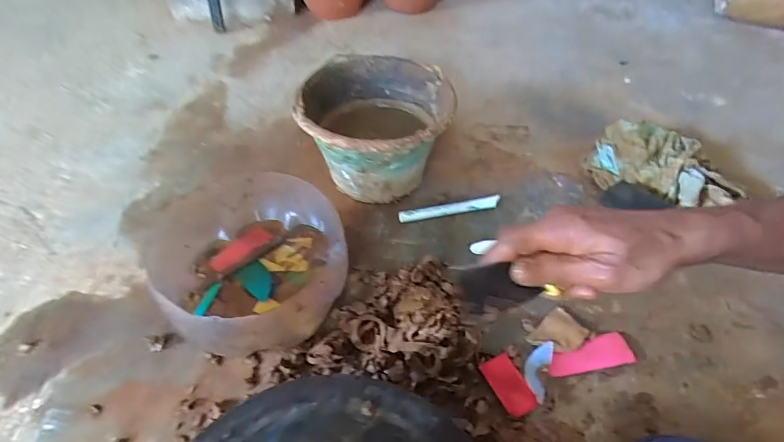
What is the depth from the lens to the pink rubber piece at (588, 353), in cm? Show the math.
Opposite edges: (548, 369), (633, 352)
Physical size across the view: about 11.1 cm
Size in the image = sqrt((633 - 548)^2 + (369 - 352)^2) = 87 px
Focal length: about 440 px
Depth = focal length * physical size / size in the image = 440 * 11.1 / 87 = 56.1 cm
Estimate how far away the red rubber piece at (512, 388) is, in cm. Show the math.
Opposite edges: (492, 358), (528, 414)
Physical size across the view: about 8.2 cm
Size in the image = sqrt((528 - 492)^2 + (414 - 358)^2) = 67 px
Depth = focal length * physical size / size in the image = 440 * 8.2 / 67 = 53.9 cm
